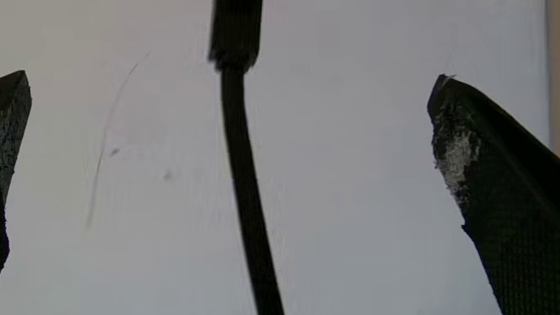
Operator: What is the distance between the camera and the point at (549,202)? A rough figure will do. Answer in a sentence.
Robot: That's 9 centimetres.
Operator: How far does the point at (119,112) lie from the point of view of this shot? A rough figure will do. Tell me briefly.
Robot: Approximately 43 centimetres.
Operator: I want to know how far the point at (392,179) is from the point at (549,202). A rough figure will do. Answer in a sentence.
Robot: My estimate is 40 centimetres.
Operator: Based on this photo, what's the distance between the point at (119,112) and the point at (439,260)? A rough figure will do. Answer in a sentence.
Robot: That's roughly 29 centimetres.
